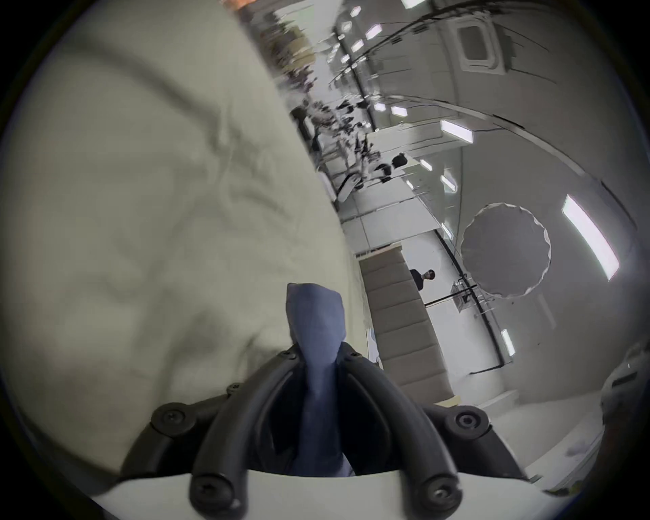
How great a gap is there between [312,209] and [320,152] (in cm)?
477.1

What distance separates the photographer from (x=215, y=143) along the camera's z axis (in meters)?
0.188

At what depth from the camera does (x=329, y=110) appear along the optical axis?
2996 mm

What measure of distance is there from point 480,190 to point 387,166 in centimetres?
576.9

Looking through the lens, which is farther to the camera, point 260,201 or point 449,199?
point 449,199

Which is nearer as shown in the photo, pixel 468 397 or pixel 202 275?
pixel 202 275

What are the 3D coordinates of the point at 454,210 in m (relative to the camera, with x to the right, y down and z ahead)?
(6.236, -2.416, 7.730)

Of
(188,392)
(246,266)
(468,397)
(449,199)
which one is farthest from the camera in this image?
(449,199)

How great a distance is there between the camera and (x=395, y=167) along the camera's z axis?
2.548 metres

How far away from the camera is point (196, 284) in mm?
136

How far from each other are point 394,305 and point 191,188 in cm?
120.2

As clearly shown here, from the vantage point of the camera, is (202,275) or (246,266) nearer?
(202,275)

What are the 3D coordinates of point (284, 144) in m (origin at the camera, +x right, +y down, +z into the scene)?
(-0.125, -0.363, 0.520)

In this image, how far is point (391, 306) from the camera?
115.3 centimetres

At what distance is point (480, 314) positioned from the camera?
203.88 inches

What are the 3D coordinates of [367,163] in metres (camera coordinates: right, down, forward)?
(0.563, -1.293, 2.313)

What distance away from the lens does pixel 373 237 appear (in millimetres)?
3212

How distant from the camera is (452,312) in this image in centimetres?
607.3

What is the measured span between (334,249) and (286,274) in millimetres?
493

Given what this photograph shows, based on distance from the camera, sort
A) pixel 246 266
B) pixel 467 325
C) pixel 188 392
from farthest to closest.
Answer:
pixel 467 325
pixel 246 266
pixel 188 392

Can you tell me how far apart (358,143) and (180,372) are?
9.878 ft

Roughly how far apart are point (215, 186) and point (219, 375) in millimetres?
191

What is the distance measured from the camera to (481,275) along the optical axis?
1212 millimetres
